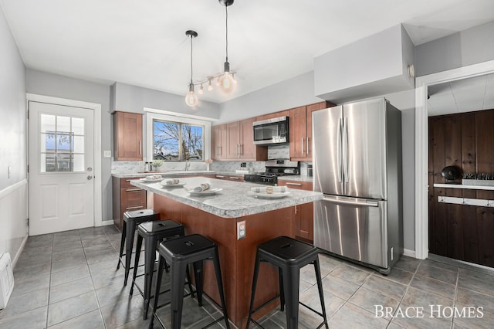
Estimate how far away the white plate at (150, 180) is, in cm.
263.3
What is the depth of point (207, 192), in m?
1.629
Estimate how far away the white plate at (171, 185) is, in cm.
212.2
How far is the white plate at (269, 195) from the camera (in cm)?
152.6
